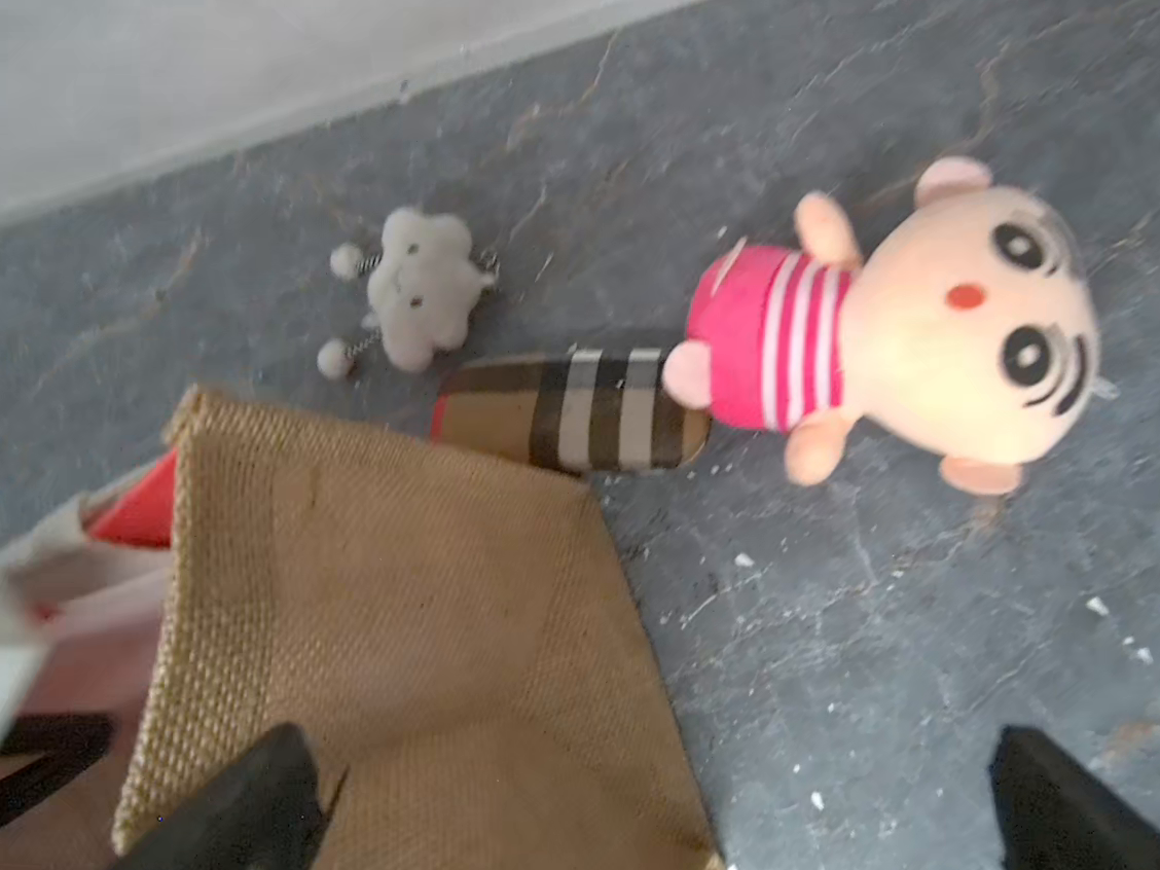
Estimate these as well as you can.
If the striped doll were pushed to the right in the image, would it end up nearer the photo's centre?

No.

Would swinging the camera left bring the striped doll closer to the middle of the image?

No.

